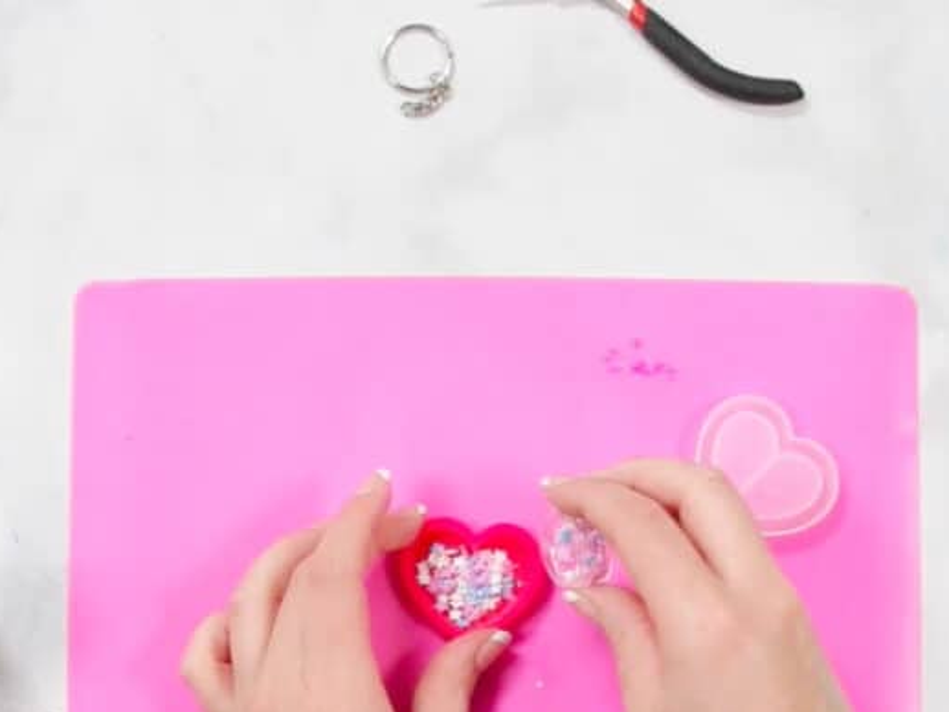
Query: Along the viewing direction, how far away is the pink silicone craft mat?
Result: approximately 27.6 inches
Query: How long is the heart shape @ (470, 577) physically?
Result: approximately 2.2 inches
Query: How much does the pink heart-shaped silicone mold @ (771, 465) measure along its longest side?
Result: approximately 2.1 inches
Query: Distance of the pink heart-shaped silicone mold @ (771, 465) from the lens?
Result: approximately 27.4 inches
